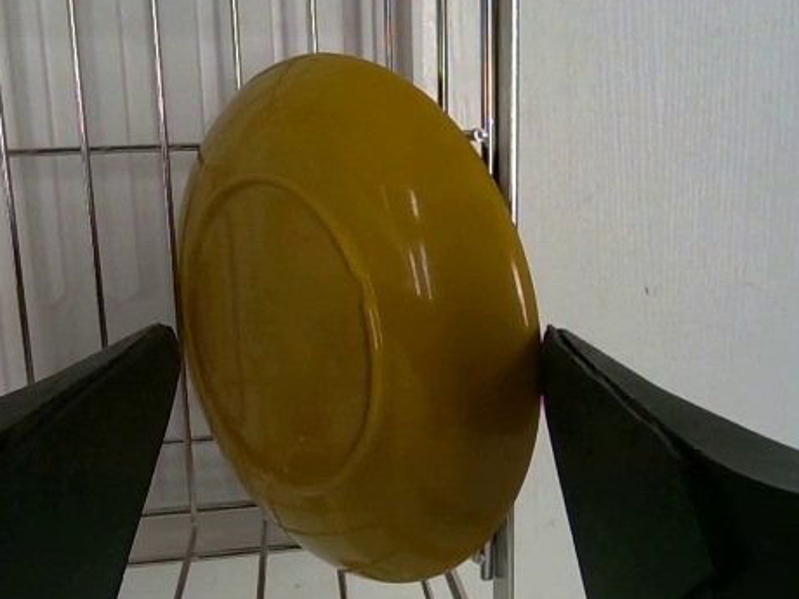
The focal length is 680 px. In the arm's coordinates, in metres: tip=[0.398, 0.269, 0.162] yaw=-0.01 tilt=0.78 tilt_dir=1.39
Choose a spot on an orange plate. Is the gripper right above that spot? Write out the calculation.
Orange plate: pixel (360, 301)
Going straight down, the gripper lands at: (354, 338)
Error right in the image: about 0.001 m
Error up in the image: about 0.009 m
Image right, in the arm's axes = (cos(yaw), sin(yaw)) = (cos(-0.01), sin(-0.01)) = (1.000, -0.010)
Image up, in the arm's axes = (-sin(yaw), cos(yaw)) = (0.010, 1.000)
Move = error right * image right + error up * image up = 0.001 * (1.000, -0.010) + 0.009 * (0.010, 1.000) = (0.001, 0.009) m
Goal = tip + move = (0.398, 0.269) + (0.001, 0.009) = (0.399, 0.278) m
Length of the move = sqrt(0.001^2 + 0.009^2) = 0.009 m
Lined up (within 0.02 m)? 0.009 < 0.02, so yes
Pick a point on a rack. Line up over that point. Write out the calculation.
Rack: pixel (9, 143)
Going straight down, the gripper lands at: (354, 338)
Error right in the image: about -0.117 m
Error up in the image: about 0.050 m
Image right, in the arm's axes = (cos(yaw), sin(yaw)) = (cos(-0.01), sin(-0.01)) = (1.000, -0.010)
Image up, in the arm's axes = (-sin(yaw), cos(yaw)) = (0.010, 1.000)
Move = error right * image right + error up * image up = -0.117 * (1.000, -0.010) + 0.050 * (0.010, 1.000) = (-0.117, 0.051) m
Goal = tip + move = (0.398, 0.269) + (-0.117, 0.051) = (0.281, 0.320) m
Length of the move = sqrt((-0.117)^2 + 0.051^2) = 0.128 m
Lined up before moving (within 0.02 m)? 0.128 >= 0.02, so no
